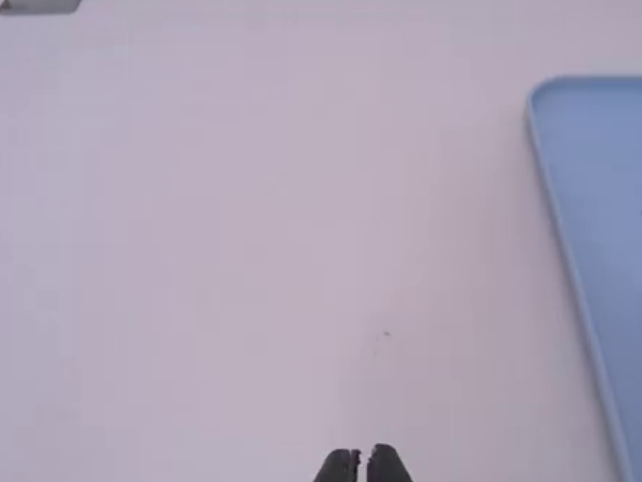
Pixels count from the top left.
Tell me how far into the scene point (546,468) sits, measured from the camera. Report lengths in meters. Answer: About 0.204 m.
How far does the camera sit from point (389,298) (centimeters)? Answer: Roughly 26.2 cm.
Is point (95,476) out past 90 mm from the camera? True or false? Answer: True
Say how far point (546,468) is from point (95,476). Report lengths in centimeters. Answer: Around 17.2 cm, point to point.
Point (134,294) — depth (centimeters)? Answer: Roughly 27.5 cm.
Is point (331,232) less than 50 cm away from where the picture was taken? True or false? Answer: True
